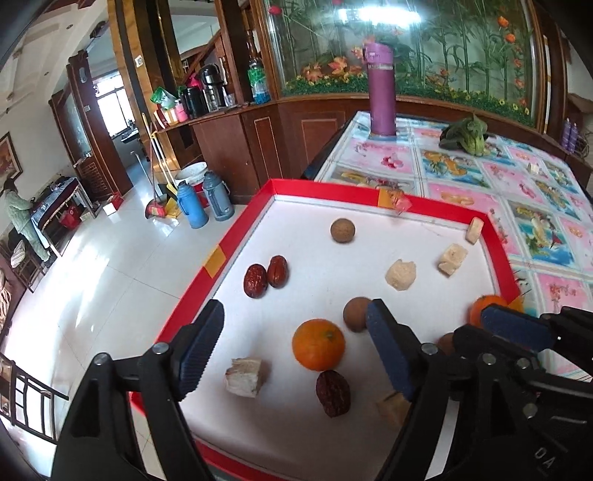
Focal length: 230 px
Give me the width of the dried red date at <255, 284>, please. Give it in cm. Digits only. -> 1.8
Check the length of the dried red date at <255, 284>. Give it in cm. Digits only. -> 2.7
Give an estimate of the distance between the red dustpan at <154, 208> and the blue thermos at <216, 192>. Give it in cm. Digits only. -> 83.9
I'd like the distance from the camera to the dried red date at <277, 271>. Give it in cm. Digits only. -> 17.8
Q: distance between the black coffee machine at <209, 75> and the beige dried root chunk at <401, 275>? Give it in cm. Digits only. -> 181.1
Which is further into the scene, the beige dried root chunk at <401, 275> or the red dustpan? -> red dustpan
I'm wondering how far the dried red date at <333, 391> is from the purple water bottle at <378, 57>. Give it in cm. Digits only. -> 54.2
